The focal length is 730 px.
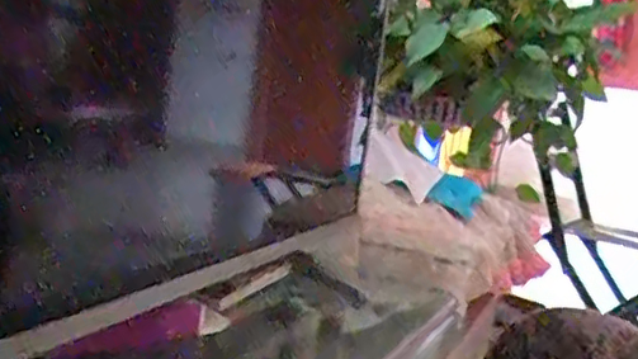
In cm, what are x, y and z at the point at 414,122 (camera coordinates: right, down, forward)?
(20.0, -12.1, 157.3)

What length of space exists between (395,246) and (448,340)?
165 mm

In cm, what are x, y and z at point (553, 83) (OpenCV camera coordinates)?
(52.7, -21.8, 170.0)

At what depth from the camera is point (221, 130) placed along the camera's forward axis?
1.31 m

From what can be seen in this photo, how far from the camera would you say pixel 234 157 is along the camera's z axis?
146.6cm

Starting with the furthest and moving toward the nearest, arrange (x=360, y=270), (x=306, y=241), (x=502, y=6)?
(x=502, y=6) → (x=360, y=270) → (x=306, y=241)

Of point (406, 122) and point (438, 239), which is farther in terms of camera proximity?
point (406, 122)

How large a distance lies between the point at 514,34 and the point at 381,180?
637mm

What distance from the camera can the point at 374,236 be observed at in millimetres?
1145

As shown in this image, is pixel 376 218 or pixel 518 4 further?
pixel 518 4

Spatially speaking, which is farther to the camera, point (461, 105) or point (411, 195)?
point (461, 105)

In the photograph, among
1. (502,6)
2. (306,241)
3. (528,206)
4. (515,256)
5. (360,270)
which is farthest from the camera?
(528,206)

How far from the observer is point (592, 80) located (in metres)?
1.77

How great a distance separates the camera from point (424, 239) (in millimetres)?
1229

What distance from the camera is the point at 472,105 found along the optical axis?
1650mm

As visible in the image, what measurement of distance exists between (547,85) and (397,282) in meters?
0.74

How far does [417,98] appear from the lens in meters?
1.56

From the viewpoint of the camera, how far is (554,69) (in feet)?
5.57

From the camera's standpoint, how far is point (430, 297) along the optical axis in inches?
48.45

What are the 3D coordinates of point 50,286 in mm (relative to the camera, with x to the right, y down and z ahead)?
(-178, 71, 476)

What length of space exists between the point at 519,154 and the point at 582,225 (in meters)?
0.44

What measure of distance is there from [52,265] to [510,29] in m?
1.36

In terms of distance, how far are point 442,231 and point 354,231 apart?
0.702ft
